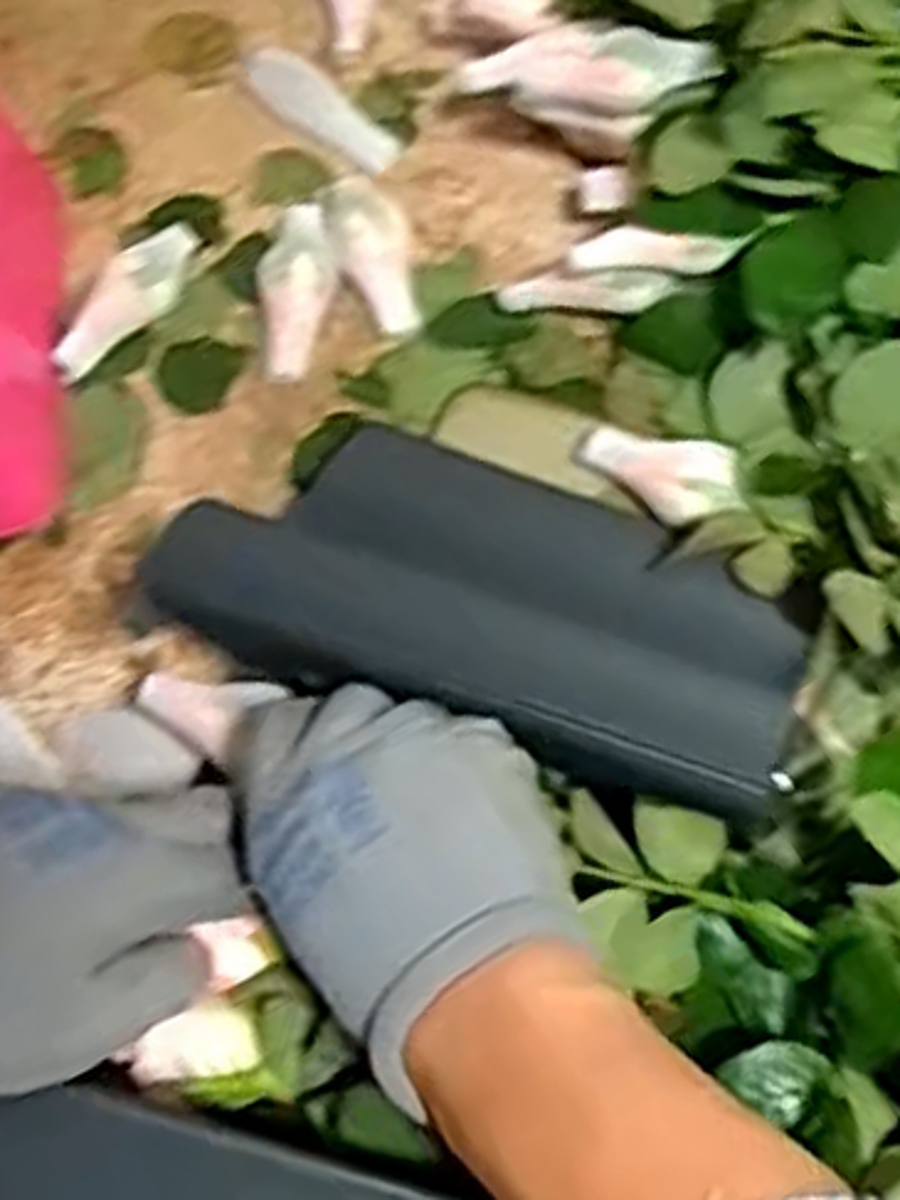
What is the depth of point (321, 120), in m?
0.763
